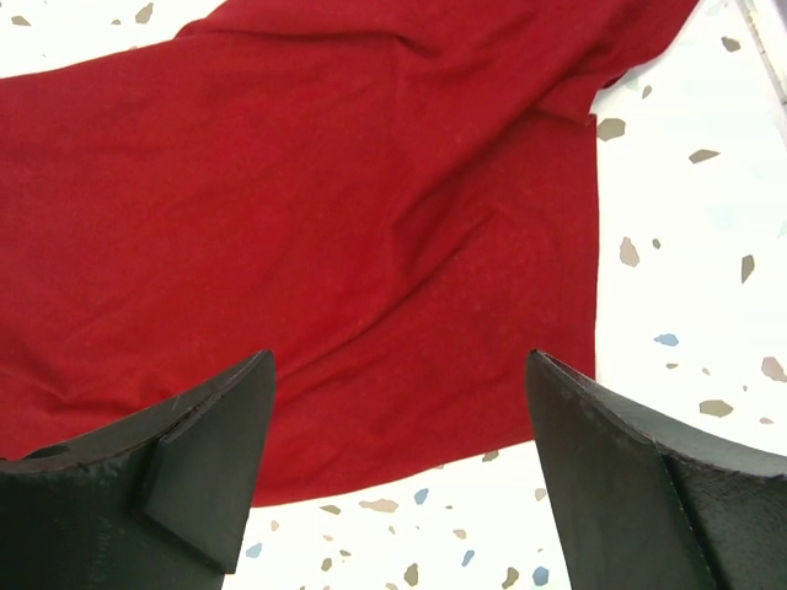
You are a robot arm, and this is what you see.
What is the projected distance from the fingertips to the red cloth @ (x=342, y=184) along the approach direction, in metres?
About 0.194 metres
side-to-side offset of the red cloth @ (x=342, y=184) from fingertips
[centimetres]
4.1 centimetres left
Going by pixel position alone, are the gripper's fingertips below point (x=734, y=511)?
No
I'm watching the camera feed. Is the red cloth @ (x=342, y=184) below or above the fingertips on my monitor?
Above
